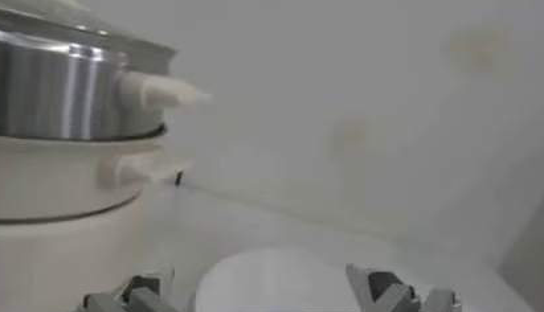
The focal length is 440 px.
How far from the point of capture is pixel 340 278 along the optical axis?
0.503 meters

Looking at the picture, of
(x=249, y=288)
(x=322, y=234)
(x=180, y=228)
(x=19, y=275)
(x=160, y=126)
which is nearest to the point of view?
(x=19, y=275)

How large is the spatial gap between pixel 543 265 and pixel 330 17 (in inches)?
20.18

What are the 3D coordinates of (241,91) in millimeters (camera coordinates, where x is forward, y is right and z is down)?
(709, -50, -103)

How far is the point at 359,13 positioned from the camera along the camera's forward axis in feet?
2.231

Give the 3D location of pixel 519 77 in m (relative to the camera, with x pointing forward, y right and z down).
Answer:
(0.676, 0.365, -0.116)

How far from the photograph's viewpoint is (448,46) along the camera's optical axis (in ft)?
2.223

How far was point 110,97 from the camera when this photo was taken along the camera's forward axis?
0.295 m

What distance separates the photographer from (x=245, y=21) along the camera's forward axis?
0.692 m

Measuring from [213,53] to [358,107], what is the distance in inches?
9.59

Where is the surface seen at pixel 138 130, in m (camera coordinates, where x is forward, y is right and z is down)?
(0.328, -0.102, -0.019)

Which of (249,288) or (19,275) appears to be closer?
(19,275)

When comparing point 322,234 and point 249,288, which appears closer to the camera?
point 249,288

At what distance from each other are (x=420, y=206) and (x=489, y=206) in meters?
0.104

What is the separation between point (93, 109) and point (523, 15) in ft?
2.087

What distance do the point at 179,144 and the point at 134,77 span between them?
17.07 inches

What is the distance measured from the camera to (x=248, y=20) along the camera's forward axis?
69.1 centimetres

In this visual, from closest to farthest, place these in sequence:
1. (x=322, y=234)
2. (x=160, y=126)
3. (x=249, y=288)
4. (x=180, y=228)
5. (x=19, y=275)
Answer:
(x=19, y=275) → (x=160, y=126) → (x=249, y=288) → (x=180, y=228) → (x=322, y=234)

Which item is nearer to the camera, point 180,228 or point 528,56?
point 180,228

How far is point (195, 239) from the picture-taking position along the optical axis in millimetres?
540

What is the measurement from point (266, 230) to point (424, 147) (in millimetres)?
282

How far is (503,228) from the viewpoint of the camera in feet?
2.329

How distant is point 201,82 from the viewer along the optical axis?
712 millimetres
